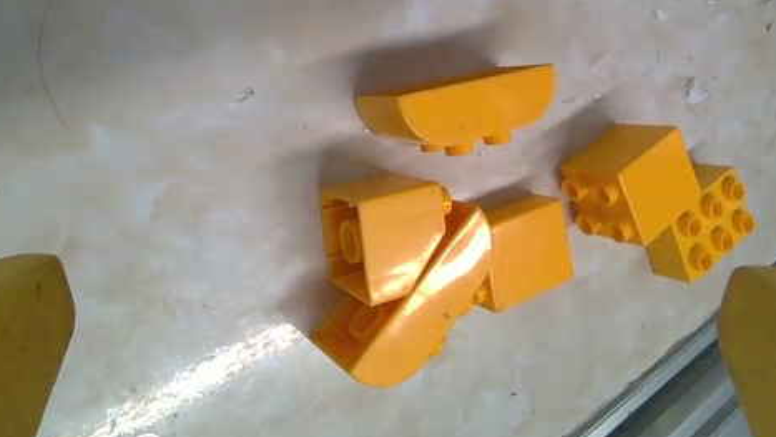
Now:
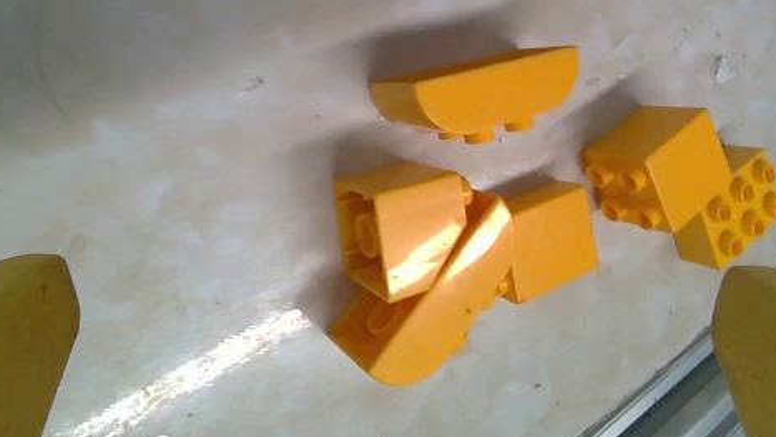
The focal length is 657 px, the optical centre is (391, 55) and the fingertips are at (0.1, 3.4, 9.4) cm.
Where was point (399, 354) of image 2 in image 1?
[379, 356]
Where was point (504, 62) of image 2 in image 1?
[483, 78]
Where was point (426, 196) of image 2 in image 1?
[407, 204]
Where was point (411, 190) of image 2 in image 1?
[393, 198]
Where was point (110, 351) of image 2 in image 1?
[100, 351]
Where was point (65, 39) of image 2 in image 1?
[66, 47]
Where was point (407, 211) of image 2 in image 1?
[389, 218]
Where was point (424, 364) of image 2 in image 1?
[404, 366]
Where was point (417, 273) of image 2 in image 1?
[398, 278]
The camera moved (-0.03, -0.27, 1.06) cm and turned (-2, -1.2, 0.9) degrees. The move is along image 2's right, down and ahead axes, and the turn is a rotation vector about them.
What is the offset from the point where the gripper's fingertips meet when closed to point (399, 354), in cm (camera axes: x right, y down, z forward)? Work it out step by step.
In image 1: (379, 356)
Lens distortion: small
Corrected for the turn = (379, 356) rotated by (2, 1.2, -0.9) degrees = (397, 329)
Disparity in y = 329 - 354 = -25 px
Pixels from centre = 329 - 55 = 274 px
Depth = (focal length * move down - pixels from centre * move ahead) / disparity = (657 * (-0.27) - 274 * 1.06) / (-25) = (-177.39 - 290.44) / (-25) = -467.83 / (-25) = 18.7 cm
Right of the camera = (x - centre x) * depth / focal length = (399 - 391) * 18.7 / 657 = 0.2 cm
Down from the camera = (y - centre y) * depth / focal length = (354 - 55) * 18.7 / 657 = 8.5 cm
From the fingertips = (right, down, depth) - fingertips = (0.2, 8.5, 18.7) - (0.1, 3.4, 9.4) = (0.1, 5.1, 9.3) cm
Between the fingers? no
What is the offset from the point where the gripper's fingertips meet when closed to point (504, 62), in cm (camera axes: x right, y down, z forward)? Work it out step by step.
In image 1: (483, 78)
Lens distortion: small
Corrected for the turn = (483, 78) rotated by (2, 1.2, -0.9) degrees = (497, 54)
Disparity in y = 54 - 62 = -8 px, too small to triangulate
Depth: about 20.3 cm
Right of the camera = (x - centre x) * depth / focal length = (504 - 391) * 20.3 / 657 = 3.5 cm
Down from the camera = (y - centre y) * depth / focal length = (62 - 55) * 20.3 / 657 = 0.2 cm
From the fingertips = (right, down, depth) - fingertips = (3.5, 0.2, 20.3) - (0.1, 3.4, 9.4) = (3.4, -3.2, 10.9) cm
Between the fingers? no
